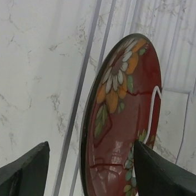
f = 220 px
Are you pointing at the plate seen at 126,109 closely enough that the miss is under 0.9 in? Return JSON.
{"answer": false}
Along the approach vector, what's the offset from the TCP to the plate seen at 126,109 in inches? Return JSON.
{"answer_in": 2.0}
